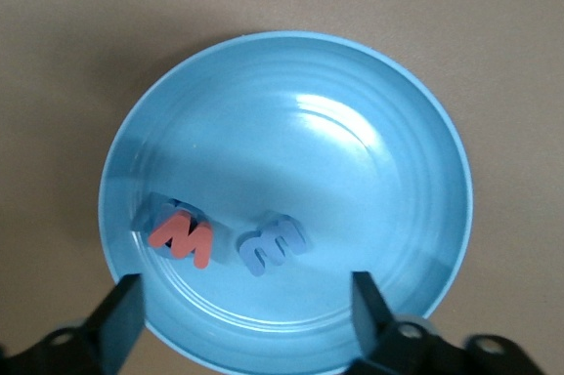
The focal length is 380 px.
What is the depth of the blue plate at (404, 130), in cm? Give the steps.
Physical span ≈ 19.2 cm
Opposite edges: (99, 203), (472, 203)
Span in pixels = 472 - 99 = 373 px
Distance from the camera = focal length * physical span / span in pixels = 380 * 19.2 / 373 = 19.6 cm
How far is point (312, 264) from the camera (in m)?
0.224
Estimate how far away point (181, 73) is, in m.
0.180
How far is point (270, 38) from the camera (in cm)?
17.6
